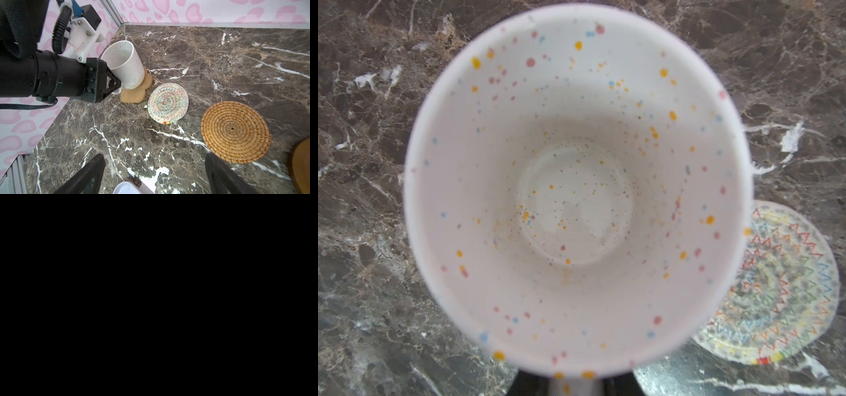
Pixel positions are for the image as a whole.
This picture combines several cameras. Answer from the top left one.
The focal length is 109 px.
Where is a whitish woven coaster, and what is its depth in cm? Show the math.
Pixel: (167, 102)
Edge pixels: (149, 113), (186, 93)
Size in pixels = √((186 - 149)² + (113 - 93)²) = 42 px
Real size ≈ 10.6 cm
Distance from the camera = focal length · real size / size in pixels = 109 · 10.6 / 42 = 27.5 cm
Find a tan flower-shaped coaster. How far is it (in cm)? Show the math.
Pixel: (134, 93)
Edge pixels: (125, 103), (150, 75)
Size in pixels = √((150 - 125)² + (103 - 75)²) = 38 px
Real size ≈ 11.1 cm
Distance from the camera = focal length · real size / size in pixels = 109 · 11.1 / 38 = 31.8 cm
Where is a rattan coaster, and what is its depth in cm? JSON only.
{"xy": [235, 131], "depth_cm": 20.2}
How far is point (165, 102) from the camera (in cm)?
27.8
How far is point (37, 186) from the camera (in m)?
0.35
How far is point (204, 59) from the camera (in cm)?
29.1
